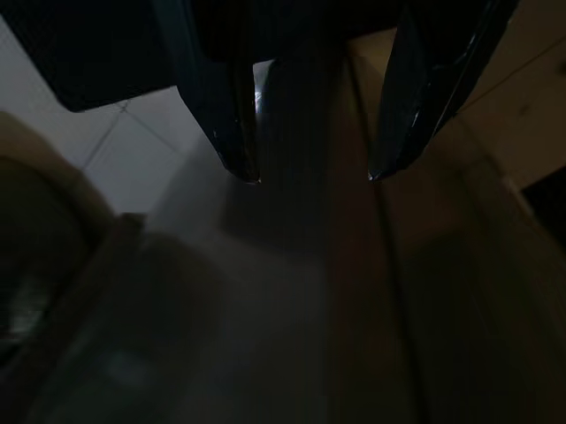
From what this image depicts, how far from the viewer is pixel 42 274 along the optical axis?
2.787 ft

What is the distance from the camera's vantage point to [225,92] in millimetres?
70

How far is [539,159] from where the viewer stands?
875 mm

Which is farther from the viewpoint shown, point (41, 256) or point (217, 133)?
point (41, 256)

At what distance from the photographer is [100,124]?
851 mm

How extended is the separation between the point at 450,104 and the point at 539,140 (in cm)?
99.6

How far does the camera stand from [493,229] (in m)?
0.79

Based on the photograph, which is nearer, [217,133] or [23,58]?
[217,133]

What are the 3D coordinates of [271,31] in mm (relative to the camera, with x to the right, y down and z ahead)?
(-22, -366, 675)

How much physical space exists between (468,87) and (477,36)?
1.0 cm

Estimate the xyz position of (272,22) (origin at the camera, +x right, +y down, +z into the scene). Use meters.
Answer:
(-0.018, -0.378, 0.665)

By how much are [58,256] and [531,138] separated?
1.22m

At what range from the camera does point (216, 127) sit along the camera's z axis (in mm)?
79

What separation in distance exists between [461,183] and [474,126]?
0.17 m

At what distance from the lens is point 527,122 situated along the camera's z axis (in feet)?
2.74

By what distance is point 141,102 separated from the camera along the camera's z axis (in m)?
0.81

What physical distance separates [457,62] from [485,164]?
92.9cm

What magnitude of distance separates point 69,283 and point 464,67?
104.8 centimetres

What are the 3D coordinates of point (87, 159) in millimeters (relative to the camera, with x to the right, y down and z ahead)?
(-513, -158, 916)

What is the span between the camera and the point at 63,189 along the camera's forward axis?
97.8 cm

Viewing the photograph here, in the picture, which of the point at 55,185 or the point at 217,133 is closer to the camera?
the point at 217,133
